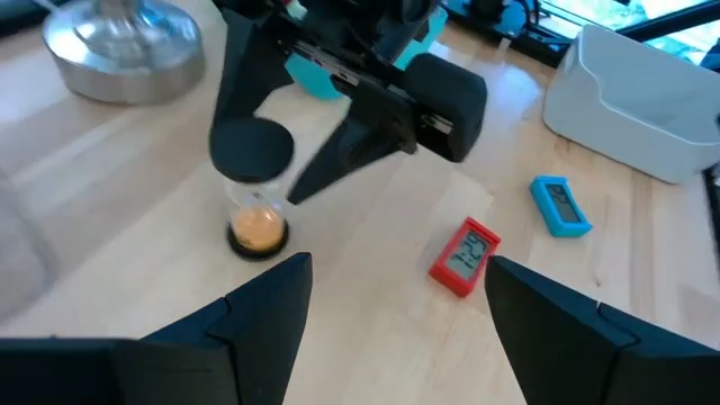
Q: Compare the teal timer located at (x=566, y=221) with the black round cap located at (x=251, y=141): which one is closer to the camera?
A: The black round cap.
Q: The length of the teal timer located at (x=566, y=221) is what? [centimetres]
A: 6.7 cm.
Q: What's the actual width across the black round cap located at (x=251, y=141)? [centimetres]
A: 4.4 cm.
